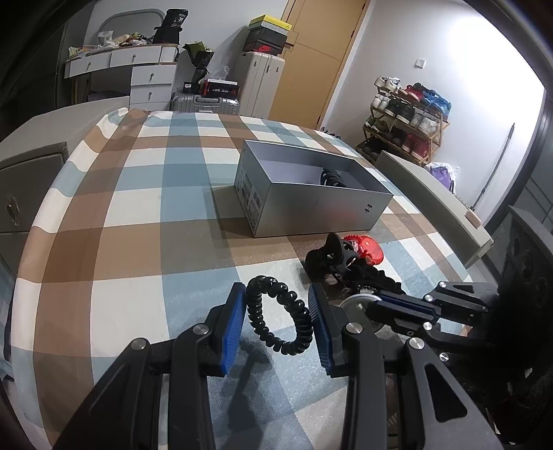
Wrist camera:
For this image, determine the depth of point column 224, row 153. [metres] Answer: approximately 0.332 m
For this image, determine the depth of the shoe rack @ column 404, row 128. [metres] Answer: approximately 1.313 m
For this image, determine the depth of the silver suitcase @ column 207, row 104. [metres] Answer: approximately 1.165 m
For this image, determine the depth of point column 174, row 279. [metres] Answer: approximately 0.151 m
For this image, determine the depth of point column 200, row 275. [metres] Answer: approximately 0.162 m
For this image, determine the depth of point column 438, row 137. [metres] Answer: approximately 1.124 m
